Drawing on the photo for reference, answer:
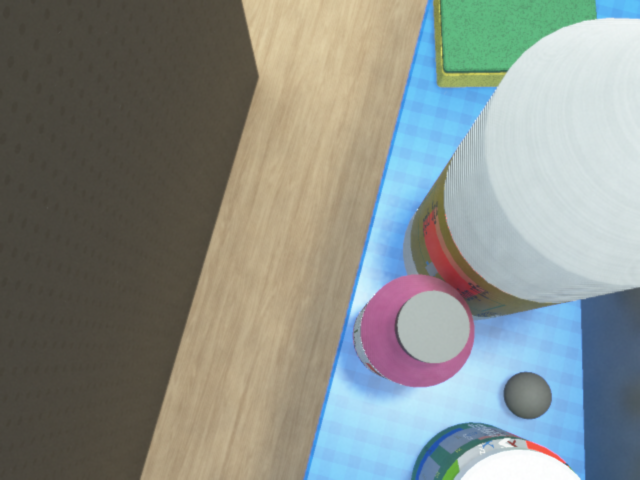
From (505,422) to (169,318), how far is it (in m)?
0.805

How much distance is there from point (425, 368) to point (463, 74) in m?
0.215

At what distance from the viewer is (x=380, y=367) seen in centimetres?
33.4

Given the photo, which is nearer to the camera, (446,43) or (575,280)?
(575,280)

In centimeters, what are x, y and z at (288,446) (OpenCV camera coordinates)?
(-5.7, 37.2, 126.7)

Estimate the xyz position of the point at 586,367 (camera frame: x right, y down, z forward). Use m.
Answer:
(0.165, 0.079, 0.435)

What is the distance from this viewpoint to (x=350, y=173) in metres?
1.347

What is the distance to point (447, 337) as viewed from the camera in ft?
0.958

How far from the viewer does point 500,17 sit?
0.447m

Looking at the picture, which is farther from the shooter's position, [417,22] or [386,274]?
[417,22]

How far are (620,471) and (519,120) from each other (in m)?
0.255

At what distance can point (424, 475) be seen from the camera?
0.386 metres

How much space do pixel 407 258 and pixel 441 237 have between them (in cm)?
11.6

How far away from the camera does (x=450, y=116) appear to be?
46.8cm

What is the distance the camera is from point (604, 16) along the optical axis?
479 mm

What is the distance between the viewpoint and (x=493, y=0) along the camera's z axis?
44.8cm

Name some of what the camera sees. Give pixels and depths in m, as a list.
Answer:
- ball (527, 395): 0.412 m

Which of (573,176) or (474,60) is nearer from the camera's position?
(573,176)
